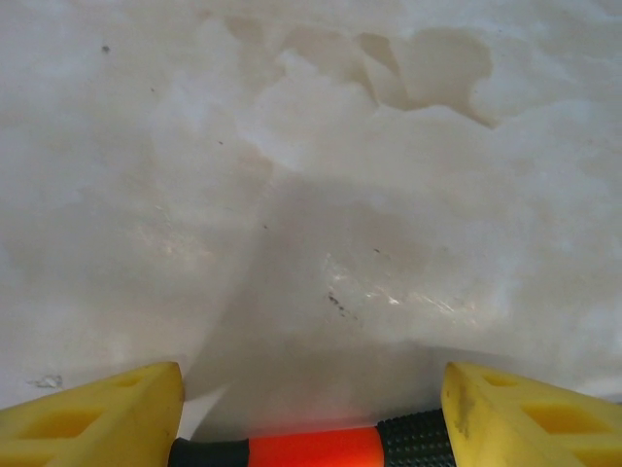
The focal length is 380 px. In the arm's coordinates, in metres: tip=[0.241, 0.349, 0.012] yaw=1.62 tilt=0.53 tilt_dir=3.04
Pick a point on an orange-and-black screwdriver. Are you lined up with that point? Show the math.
Orange-and-black screwdriver: at (311, 449)
Spot straight below the gripper: (311, 376)
Error right in the picture ~ -0.001 m
Error up in the picture ~ -0.014 m
Picture right, in the arm's axes = (cos(yaw), sin(yaw)) = (cos(1.62), sin(1.62)) = (-0.049, 0.999)
Picture up, in the arm's axes = (-sin(yaw), cos(yaw)) = (-0.999, -0.049)
Move = error right * picture right + error up * picture up = -0.001 * (-0.049, 0.999) + (-0.014) * (-0.999, -0.049) = (0.014, 0.000) m
New position = tip + move = (0.241, 0.349) + (0.014, 0.000) = (0.255, 0.349) m
Length of the move = sqrt(0.014**2 + 0.000**2) = 0.014 m
Lined up (within 0.02 m)? 0.014 < 0.02, so yes
